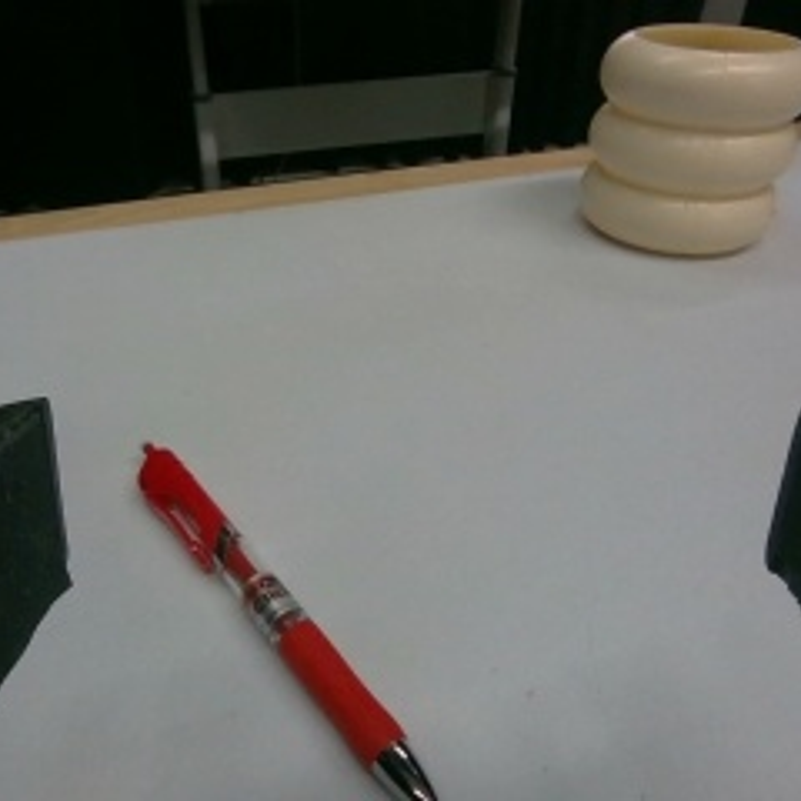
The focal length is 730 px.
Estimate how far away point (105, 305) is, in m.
0.346
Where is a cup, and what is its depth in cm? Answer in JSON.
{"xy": [709, 85], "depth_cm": 33.0}
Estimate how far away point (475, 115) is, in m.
1.921
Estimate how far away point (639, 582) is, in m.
0.208
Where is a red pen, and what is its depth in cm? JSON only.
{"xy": [375, 735], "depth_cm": 16.1}
